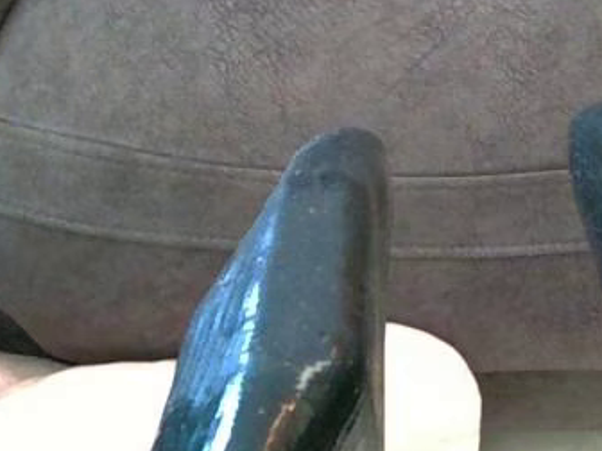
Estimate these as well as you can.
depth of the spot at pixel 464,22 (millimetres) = 300
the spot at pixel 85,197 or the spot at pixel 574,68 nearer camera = spot at pixel 574,68
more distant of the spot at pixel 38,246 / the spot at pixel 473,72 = spot at pixel 38,246
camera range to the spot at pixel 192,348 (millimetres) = 65
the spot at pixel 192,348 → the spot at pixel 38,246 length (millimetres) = 315
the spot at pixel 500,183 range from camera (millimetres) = 300
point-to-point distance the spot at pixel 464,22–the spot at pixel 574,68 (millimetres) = 51
